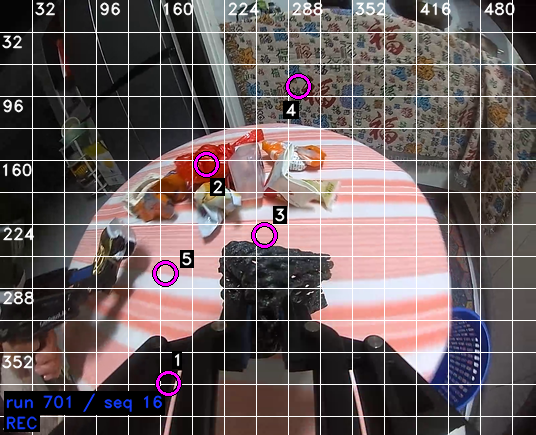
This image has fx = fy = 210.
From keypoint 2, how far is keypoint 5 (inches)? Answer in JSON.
{"value_in": 5.9}
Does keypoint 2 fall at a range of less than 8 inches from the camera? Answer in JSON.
{"value": false}
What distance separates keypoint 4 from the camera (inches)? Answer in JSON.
{"value_in": 22.6}
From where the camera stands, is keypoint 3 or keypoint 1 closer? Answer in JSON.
{"value": "keypoint 1"}
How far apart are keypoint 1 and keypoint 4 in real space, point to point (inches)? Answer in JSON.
{"value_in": 30.6}
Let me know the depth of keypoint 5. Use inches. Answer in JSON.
{"value_in": 9.4}
